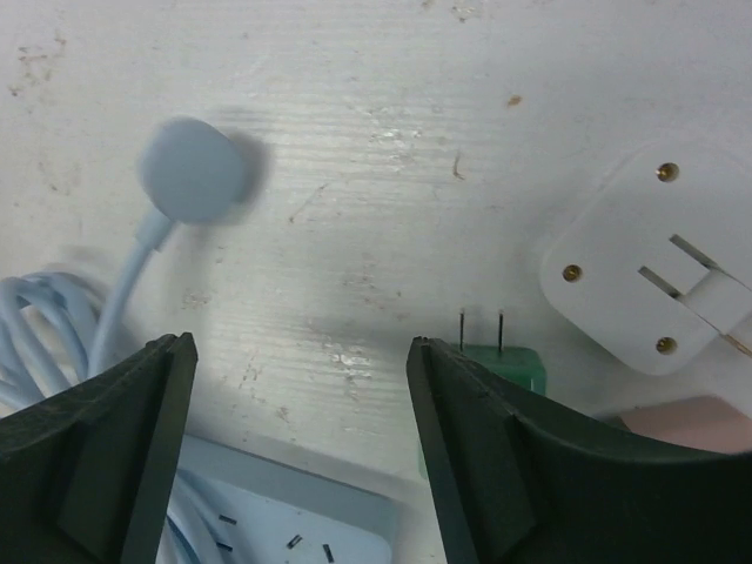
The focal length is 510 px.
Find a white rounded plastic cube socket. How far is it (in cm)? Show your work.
Position in the image: (677, 252)
Edges: (601, 190), (745, 315)
Size in the image = √((745 - 601)² + (315 - 190)²) = 191 px
Physical size ≈ 5.6 cm
Distance = focal length · physical size / size in the image = 510 · 5.6 / 191 = 15.0 cm
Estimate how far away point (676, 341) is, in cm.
15.9
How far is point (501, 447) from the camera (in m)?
0.080
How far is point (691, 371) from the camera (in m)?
0.172
